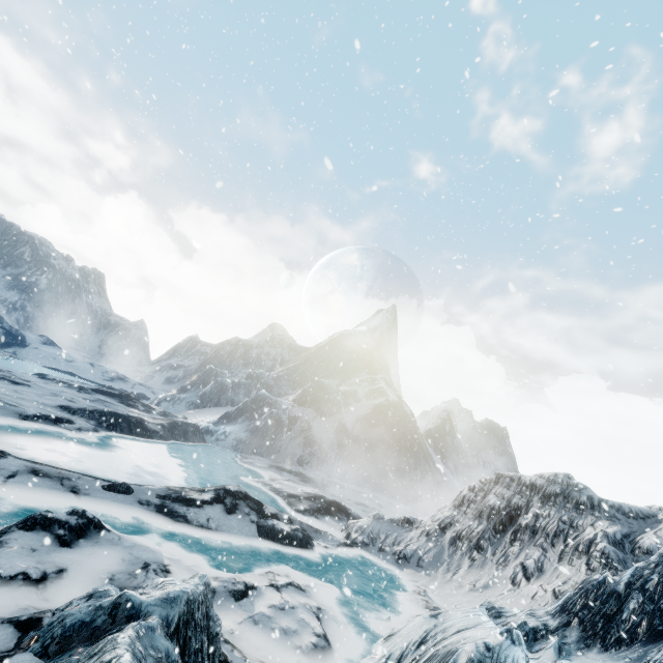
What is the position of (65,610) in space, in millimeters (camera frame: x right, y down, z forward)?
(-2970, 3120, 3705)

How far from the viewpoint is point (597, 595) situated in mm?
7637

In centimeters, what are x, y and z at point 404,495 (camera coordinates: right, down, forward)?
(711, 1597, 3225)

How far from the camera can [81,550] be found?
20.6 feet

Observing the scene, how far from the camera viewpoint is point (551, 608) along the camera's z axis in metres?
7.84

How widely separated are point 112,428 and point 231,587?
631 inches

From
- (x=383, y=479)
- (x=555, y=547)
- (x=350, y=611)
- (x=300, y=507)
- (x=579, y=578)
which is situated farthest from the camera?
(x=383, y=479)

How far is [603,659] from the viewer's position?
6457 mm

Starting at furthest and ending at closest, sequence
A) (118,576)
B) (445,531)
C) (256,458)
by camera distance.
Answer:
(256,458) > (445,531) > (118,576)

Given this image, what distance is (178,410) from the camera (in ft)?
129

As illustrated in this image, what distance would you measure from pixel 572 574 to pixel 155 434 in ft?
71.7

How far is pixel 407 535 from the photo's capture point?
13.9 meters

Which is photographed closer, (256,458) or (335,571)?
(335,571)

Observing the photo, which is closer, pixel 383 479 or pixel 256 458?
pixel 256 458

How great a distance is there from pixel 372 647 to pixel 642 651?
5221mm

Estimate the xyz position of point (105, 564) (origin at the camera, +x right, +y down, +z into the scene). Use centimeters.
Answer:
(-424, 435, 621)

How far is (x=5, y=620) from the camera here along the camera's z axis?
389 cm

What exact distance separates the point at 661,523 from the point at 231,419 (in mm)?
30337

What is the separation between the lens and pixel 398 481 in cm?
3344

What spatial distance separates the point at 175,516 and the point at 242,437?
2170 cm

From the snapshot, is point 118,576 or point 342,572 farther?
point 342,572

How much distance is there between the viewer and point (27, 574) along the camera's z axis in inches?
200

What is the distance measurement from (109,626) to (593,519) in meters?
14.7
